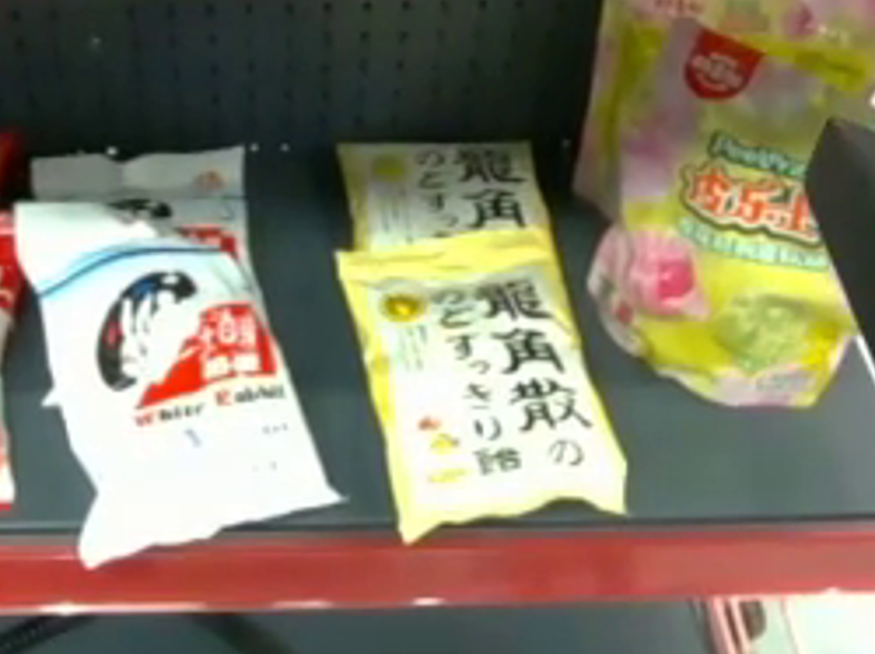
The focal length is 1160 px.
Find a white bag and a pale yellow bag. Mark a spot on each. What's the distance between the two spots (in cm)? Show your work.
White bag: pixel (169, 375), depth ≈ 58.4 cm
Pale yellow bag: pixel (477, 340), depth ≈ 62.8 cm
Gap across the image ≈ 16.3 cm
Depth gap = 62.8 − 58.4 = 4.4 cm
Straight-line distance = √(gap across the image² + depth gap²) = √(16.3² + 4.4²) = 16.9 cm
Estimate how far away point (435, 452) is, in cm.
58.6
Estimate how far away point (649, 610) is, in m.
0.916
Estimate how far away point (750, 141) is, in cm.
57.0
